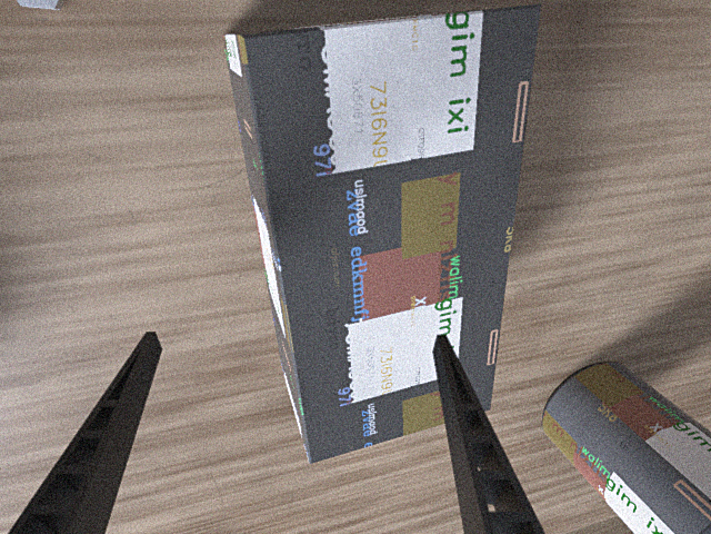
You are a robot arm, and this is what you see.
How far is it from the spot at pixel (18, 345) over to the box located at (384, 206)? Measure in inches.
Looks like 6.7 in.

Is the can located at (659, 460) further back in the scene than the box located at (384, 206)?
yes

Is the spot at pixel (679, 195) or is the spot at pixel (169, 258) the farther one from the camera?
That's the spot at pixel (679, 195).

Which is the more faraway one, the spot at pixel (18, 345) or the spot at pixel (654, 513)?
I'd go with the spot at pixel (654, 513).

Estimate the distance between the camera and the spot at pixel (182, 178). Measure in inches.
Maybe 6.9 in.

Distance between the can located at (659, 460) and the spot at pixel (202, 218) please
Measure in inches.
Estimated: 10.8 in.

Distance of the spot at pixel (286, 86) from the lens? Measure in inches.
About 4.4 in from the camera.

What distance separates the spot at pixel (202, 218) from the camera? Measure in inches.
Maybe 7.3 in.

